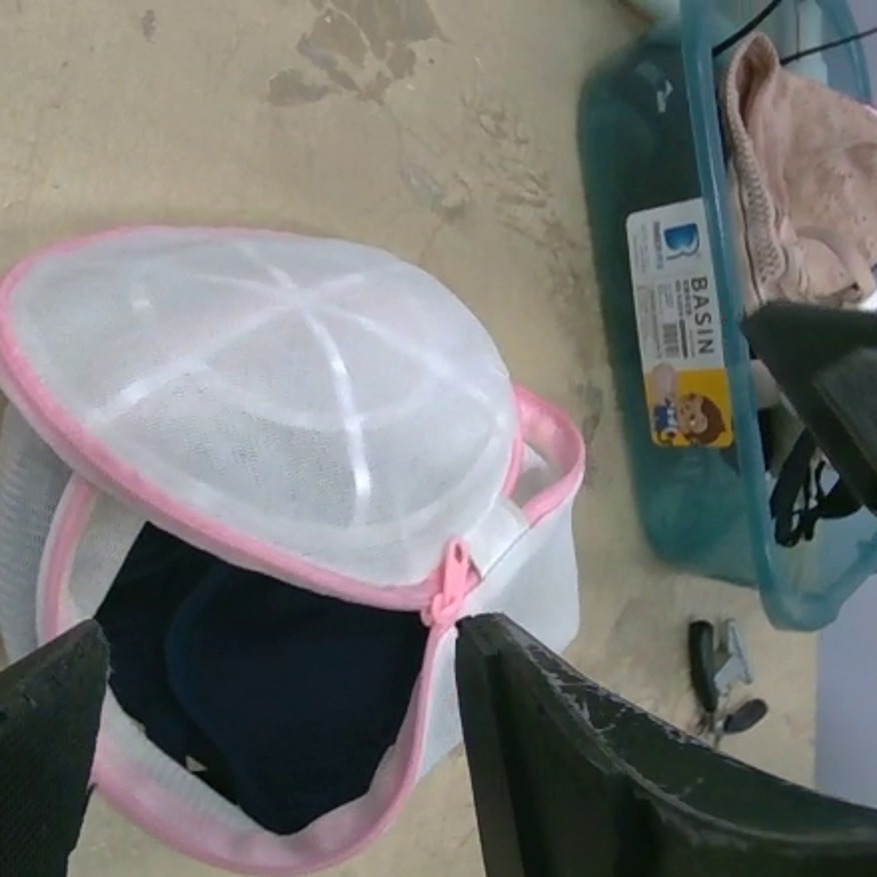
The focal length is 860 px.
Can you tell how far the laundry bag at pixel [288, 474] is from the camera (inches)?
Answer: 8.2 inches
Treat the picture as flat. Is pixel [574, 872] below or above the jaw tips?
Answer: below
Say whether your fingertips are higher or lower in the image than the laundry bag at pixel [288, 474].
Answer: lower
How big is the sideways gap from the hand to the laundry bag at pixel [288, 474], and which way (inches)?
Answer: left 0.2 inches
